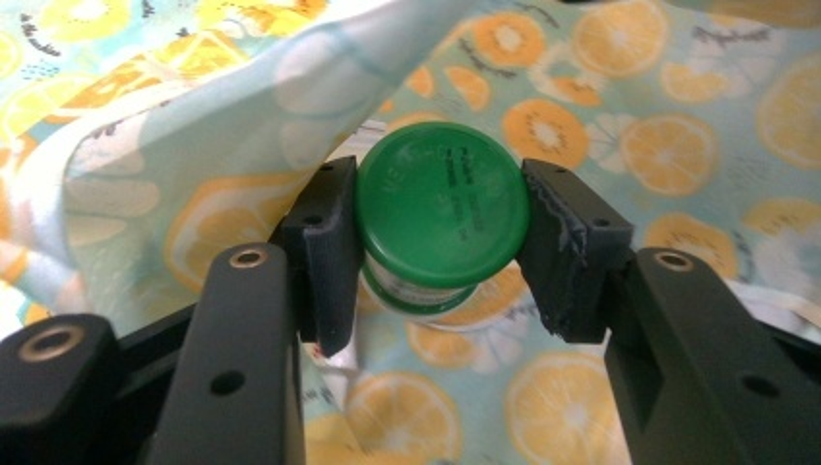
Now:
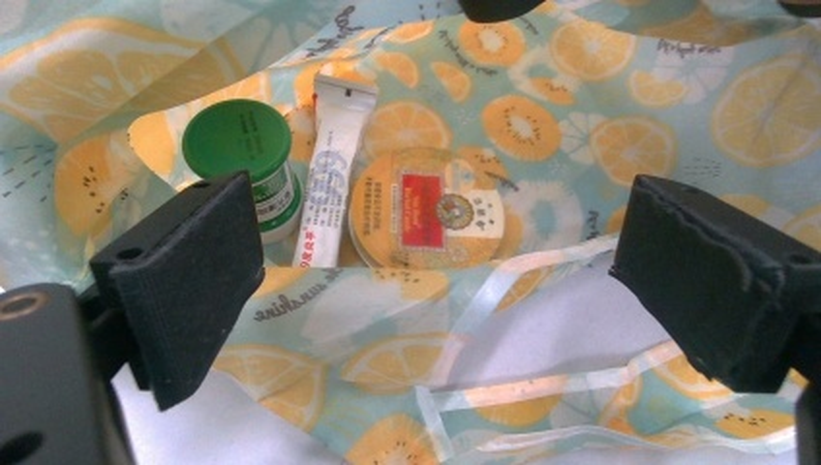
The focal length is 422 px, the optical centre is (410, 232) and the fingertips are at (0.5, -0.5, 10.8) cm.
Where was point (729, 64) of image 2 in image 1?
[778, 54]
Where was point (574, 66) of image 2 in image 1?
[599, 62]
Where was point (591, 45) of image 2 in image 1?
[618, 36]
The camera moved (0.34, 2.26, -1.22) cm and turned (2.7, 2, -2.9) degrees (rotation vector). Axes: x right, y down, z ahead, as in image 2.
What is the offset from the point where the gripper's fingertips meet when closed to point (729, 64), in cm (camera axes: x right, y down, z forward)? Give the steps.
In image 1: (778, 54)
Lens distortion: small
Corrected for the turn = (778, 54) rotated by (-2.7, -2, 2.9) degrees = (754, 99)
Disparity in y = 99 - 64 = 35 px
Pixels from centre = 99 - 232 = -133 px
Depth = (focal length * move down - pixels from centre * move ahead) / disparity = (422 * 2.26 - (-133) * (-1.22)) / 35 = (953.72 - 162.26) / 35 = 791.46 / 35 = 22.6 cm
Right of the camera: about 17.3 cm
Down from the camera: about -9.1 cm
From the fingertips = (right, down, depth) - fingertips = (17.3, -9.1, 22.6) - (0.5, -0.5, 10.8) = (16.8, -8.6, 11.8) cm
Is that point where the fingertips would close? no
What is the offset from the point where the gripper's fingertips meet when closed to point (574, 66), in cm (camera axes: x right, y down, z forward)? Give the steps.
In image 1: (599, 62)
Lens distortion: small
Corrected for the turn = (599, 62) rotated by (-2.7, -2, 2.9) degrees = (586, 96)
Disparity in y = 96 - 66 = 30 px
Pixels from centre = 96 - 232 = -136 px
Depth = (focal length * move down - pixels from centre * move ahead) / disparity = (422 * 2.26 - (-136) * (-1.22)) / 30 = (953.72 - 165.92) / 30 = 787.8 / 30 = 26.3 cm
Right of the camera = (x - centre x) * depth / focal length = (574 - 410) * 26.3 / 422 = 10.2 cm
Down from the camera = (y - centre y) * depth / focal length = (66 - 232) * 26.3 / 422 = -10.3 cm
From the fingertips = (right, down, depth) - fingertips = (10.2, -10.3, 26.3) - (0.5, -0.5, 10.8) = (9.7, -9.8, 15.5) cm
Is that point where the fingertips would close? no
